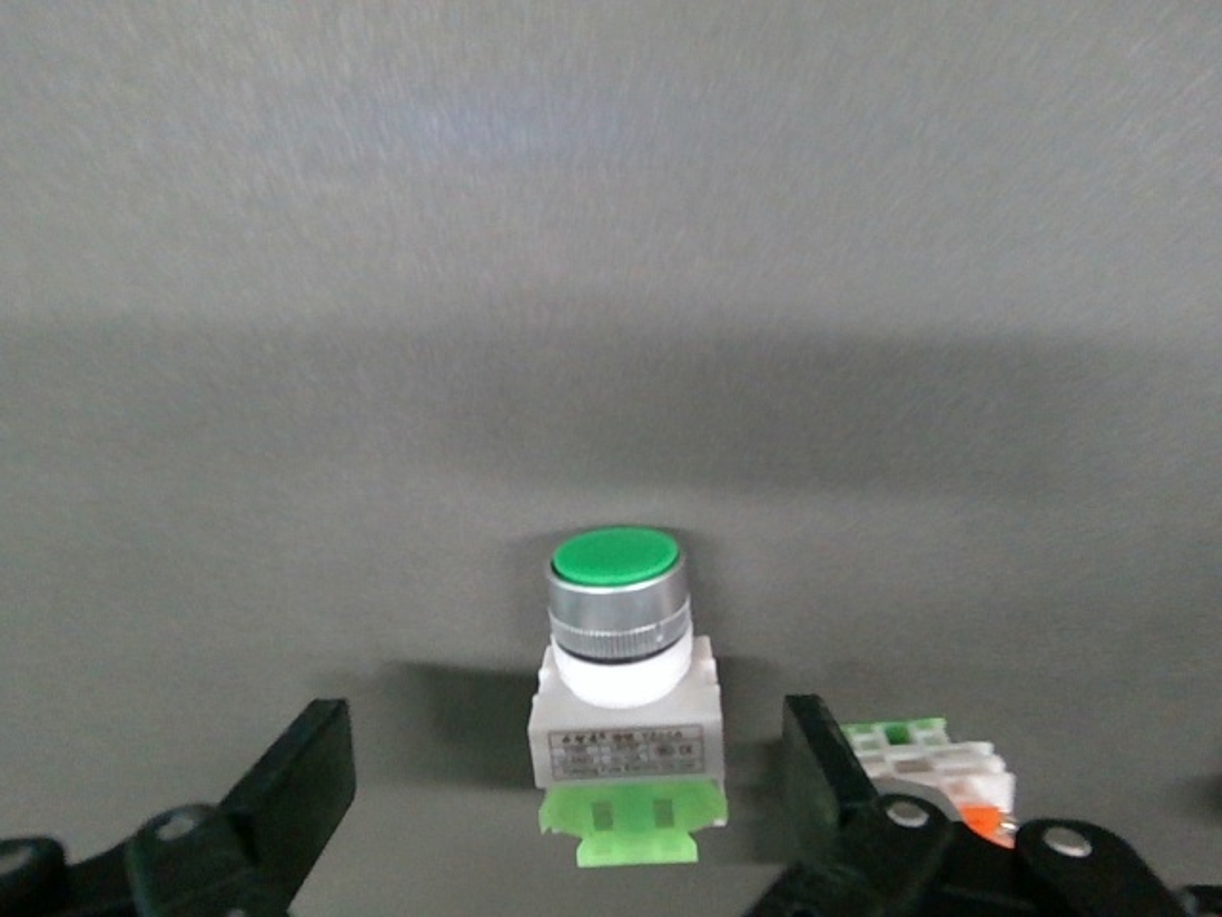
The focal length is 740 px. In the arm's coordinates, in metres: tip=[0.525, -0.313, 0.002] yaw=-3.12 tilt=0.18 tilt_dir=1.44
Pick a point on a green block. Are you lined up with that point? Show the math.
Green block: at (625, 822)
Where the gripper would land: (570, 746)
Error right in the picture ≈ 0.013 m
Error up in the picture ≈ 0.001 m
Picture right, in the arm's axes = (cos(yaw), sin(yaw)) = (cos(-3.12), sin(-3.12)) = (-1.000, -0.022)
Picture up, in the arm's axes = (-sin(yaw), cos(yaw)) = (0.022, -1.000)
Move = error right × picture right + error up × picture up = 0.013 × (-1.000, -0.022) + 0.001 × (0.022, -1.000) = (-0.013, -0.001) m
Target = tip + move = (0.525, -0.313) + (-0.013, -0.001) = (0.512, -0.314) m
Length of the move = √((-0.013)² + (-0.001)²) = 0.013 m
Lined up (within 0.02 m)? 0.013 < 0.02, so yes
